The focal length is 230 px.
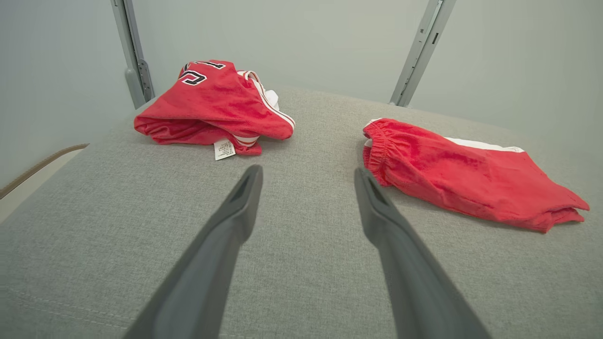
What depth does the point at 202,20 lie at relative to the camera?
2.540 feet

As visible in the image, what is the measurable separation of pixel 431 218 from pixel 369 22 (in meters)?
0.72

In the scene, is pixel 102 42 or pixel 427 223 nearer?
pixel 427 223

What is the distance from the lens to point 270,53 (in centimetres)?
83.0

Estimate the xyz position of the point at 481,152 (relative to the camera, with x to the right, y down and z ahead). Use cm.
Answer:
(26.8, -1.6, 33.4)

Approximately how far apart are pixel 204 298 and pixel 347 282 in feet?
0.60

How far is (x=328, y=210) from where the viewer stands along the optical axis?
25.6cm

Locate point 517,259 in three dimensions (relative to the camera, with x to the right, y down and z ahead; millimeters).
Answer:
(241, 108, 245)

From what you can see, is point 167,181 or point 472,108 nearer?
point 167,181

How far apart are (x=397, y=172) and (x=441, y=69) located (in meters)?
0.77

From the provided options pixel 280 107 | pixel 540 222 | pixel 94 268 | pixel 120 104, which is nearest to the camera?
pixel 94 268

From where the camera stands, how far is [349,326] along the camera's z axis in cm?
19.2

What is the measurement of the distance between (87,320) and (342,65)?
0.89m

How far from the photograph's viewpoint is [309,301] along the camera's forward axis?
198 millimetres

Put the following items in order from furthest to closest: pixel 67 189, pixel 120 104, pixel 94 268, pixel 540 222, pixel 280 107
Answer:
pixel 120 104 > pixel 280 107 > pixel 540 222 > pixel 67 189 > pixel 94 268

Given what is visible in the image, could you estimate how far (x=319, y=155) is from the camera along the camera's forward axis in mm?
321

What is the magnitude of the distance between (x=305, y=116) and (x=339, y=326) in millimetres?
306

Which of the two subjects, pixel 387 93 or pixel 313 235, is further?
pixel 387 93

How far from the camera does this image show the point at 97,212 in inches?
8.67

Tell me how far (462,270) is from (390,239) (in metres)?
0.23

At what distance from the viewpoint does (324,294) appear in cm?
20.2

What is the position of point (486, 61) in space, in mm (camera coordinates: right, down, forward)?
(655, -359, 788)

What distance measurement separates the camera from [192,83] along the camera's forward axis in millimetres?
283
